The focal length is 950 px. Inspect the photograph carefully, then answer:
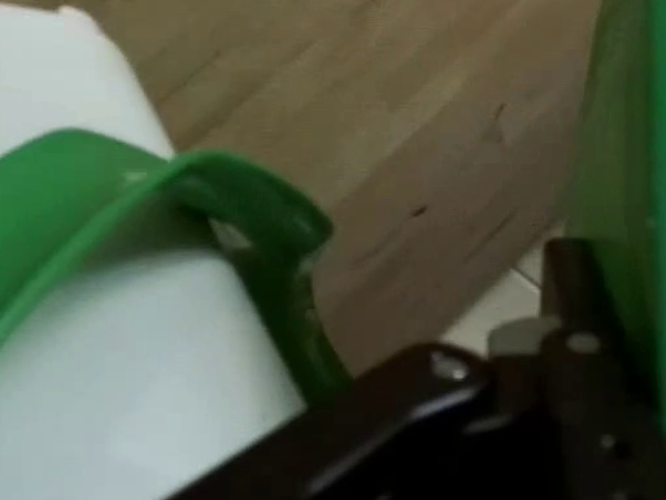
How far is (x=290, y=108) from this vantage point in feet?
1.238

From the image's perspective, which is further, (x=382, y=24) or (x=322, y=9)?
(x=382, y=24)

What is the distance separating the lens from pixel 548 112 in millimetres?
522

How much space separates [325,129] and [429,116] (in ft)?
0.223

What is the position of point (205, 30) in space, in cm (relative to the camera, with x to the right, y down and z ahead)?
(-4.3, -7.5, 32.6)

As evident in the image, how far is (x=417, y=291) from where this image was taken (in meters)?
0.547

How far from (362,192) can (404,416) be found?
34.3 centimetres

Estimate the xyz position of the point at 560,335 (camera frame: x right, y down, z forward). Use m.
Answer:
(0.031, 0.012, 0.129)

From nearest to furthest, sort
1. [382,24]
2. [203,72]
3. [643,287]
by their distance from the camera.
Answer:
[643,287] → [203,72] → [382,24]

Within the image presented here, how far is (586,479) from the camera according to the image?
0.092m

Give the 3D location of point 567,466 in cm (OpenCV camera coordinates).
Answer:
(2.3, 2.1, 9.4)

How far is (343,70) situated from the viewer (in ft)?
1.264

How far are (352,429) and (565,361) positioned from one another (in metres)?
0.031

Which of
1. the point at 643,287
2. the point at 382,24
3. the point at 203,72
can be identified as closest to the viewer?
the point at 643,287

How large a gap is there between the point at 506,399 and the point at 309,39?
0.260 meters

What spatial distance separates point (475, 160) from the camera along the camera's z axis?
0.501 meters

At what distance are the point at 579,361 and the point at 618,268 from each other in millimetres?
21

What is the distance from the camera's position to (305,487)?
9.9cm

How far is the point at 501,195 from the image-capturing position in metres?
0.542

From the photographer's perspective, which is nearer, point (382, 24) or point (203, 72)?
point (203, 72)

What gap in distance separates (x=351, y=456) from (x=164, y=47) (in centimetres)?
24.0

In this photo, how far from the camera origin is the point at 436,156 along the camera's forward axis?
472 mm
